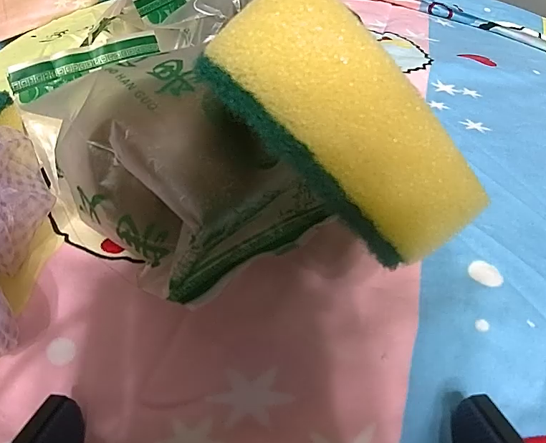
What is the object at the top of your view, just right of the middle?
It is a yellow kitchen sponge with a green scouring side.

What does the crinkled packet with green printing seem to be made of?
It seems to be made of thin, see-through plastic.

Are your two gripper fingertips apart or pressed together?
They are apart, with one in each bottom corner of the view.

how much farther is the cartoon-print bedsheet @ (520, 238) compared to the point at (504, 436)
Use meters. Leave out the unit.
0.069

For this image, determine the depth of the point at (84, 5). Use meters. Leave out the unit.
0.380

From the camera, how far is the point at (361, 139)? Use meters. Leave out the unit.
0.081

